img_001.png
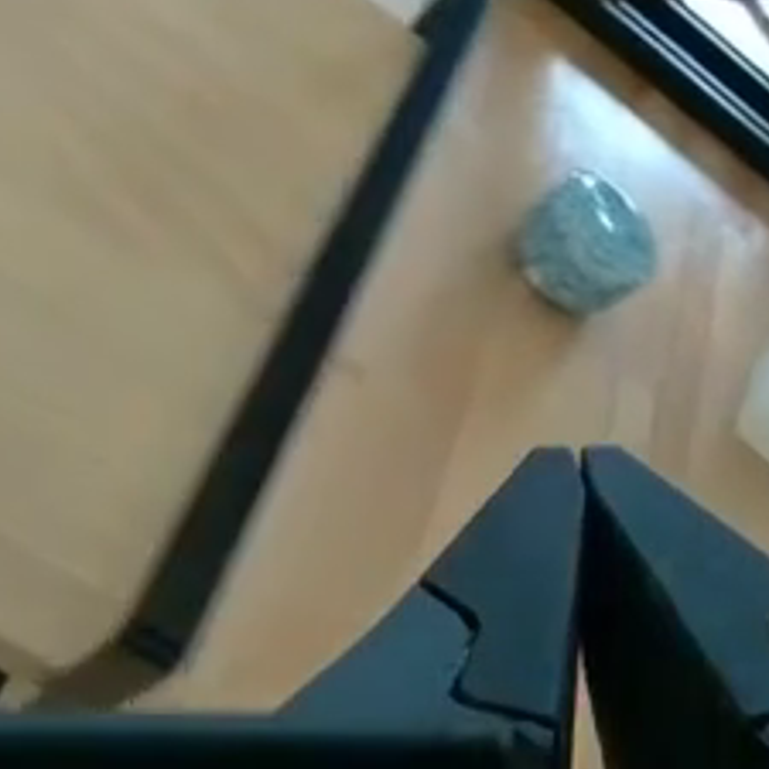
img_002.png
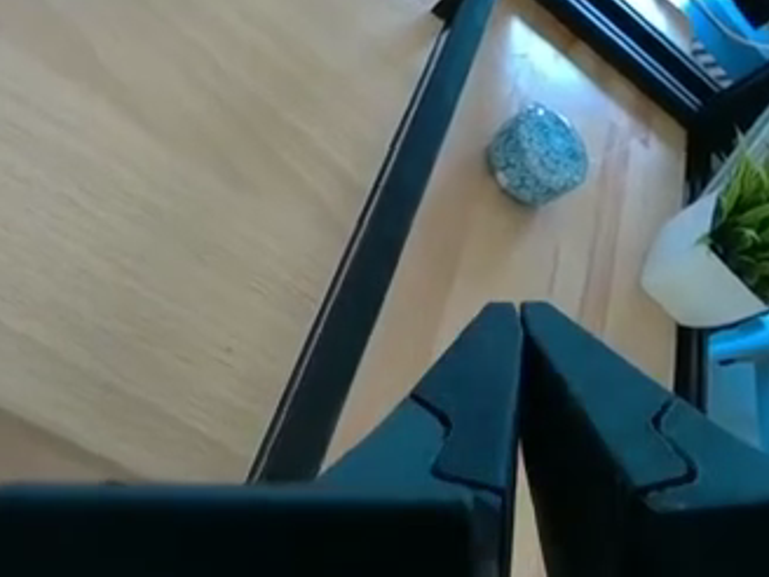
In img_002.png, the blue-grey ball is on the right.
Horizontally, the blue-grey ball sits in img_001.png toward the right.
